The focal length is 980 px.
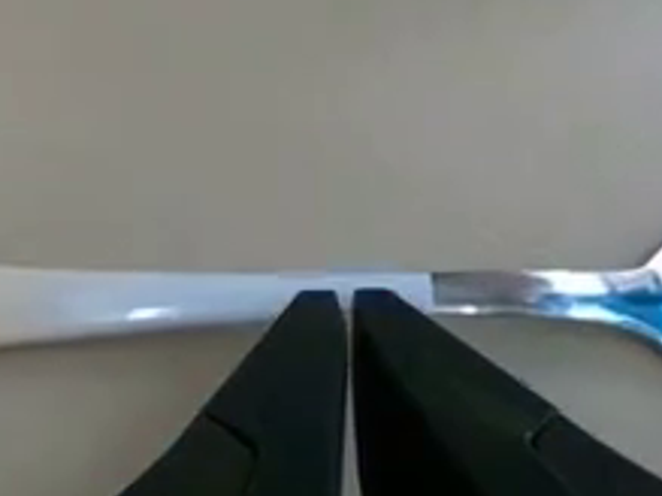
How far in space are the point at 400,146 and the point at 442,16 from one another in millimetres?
21

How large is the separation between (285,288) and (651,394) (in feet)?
0.151

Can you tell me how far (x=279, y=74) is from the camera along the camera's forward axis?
12.8 cm

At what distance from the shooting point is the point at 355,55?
0.130 meters

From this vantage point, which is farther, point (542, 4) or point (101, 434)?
point (542, 4)

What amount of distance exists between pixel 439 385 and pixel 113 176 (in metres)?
0.055

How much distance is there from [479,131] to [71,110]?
53 millimetres

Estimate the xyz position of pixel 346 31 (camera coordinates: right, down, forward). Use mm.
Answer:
(2, -29, 131)

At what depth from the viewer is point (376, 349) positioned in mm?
91

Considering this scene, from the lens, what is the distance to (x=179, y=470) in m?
0.067

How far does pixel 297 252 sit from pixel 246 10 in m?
0.034

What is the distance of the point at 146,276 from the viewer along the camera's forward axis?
0.115m

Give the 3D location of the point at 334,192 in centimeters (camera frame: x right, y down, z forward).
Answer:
(0.0, -0.7, 12.4)

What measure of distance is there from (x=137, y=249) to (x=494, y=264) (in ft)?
0.144

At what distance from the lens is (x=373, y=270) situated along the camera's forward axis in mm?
121

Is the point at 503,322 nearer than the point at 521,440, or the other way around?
the point at 521,440

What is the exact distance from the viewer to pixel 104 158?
0.394ft

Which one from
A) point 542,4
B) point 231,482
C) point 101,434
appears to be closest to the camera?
point 231,482

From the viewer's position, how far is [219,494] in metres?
0.064

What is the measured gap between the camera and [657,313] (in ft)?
0.406

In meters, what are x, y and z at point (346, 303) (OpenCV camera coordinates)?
(0.002, 0.006, 0.116)

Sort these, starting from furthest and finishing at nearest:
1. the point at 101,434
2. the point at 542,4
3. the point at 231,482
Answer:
the point at 542,4 → the point at 101,434 → the point at 231,482
